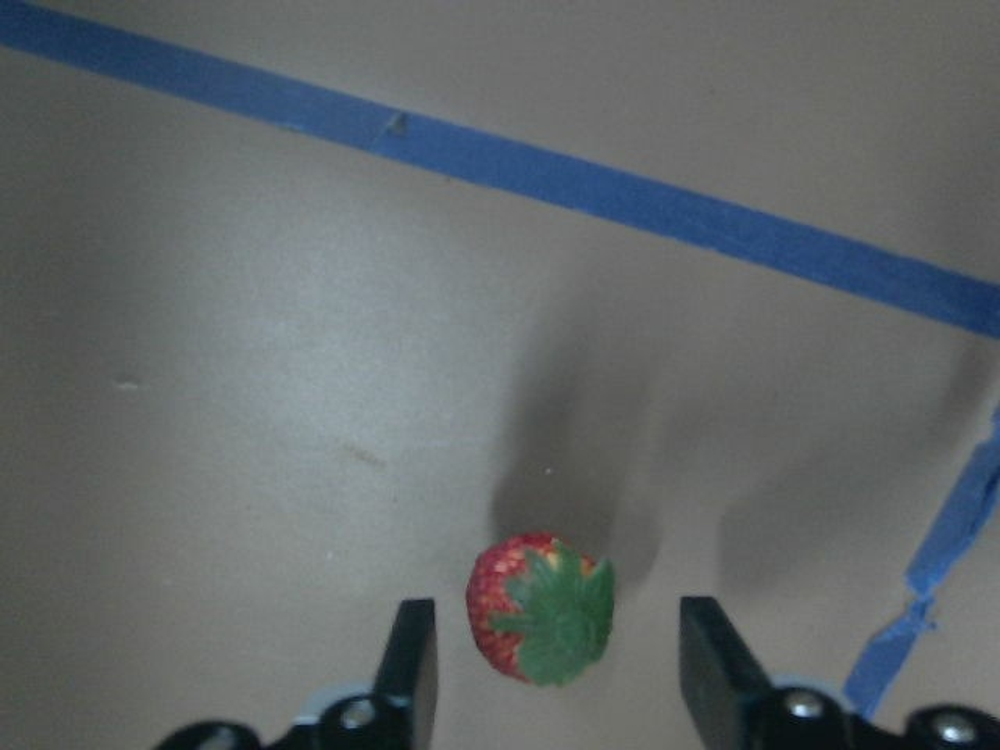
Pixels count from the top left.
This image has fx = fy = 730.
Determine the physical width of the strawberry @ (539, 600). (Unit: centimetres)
3.0 centimetres
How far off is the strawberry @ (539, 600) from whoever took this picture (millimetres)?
145 millimetres
